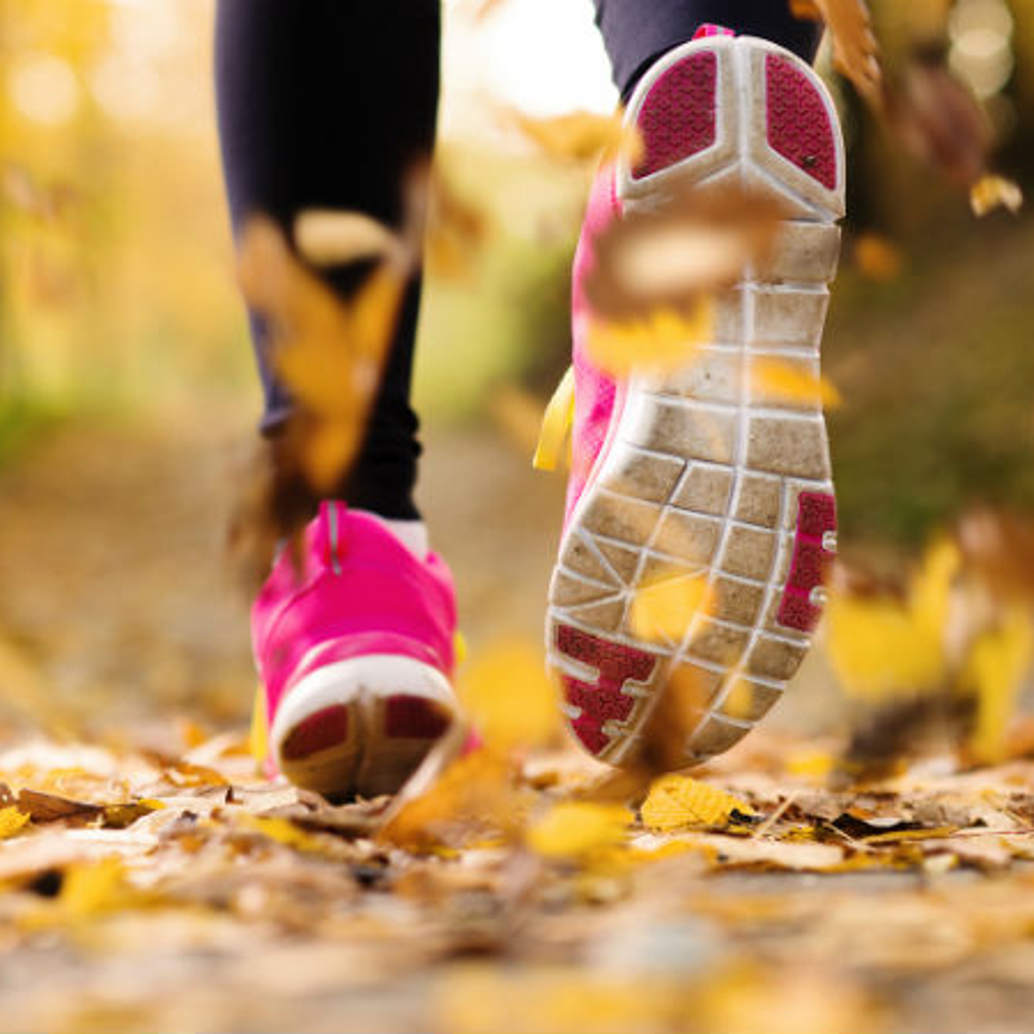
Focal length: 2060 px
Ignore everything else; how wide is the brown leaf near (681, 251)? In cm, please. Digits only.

3.5

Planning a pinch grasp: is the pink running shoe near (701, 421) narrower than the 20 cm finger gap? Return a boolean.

True

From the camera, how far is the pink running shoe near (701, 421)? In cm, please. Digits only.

71.5

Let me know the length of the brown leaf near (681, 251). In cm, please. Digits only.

7.1

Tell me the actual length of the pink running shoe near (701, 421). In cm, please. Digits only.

25.4

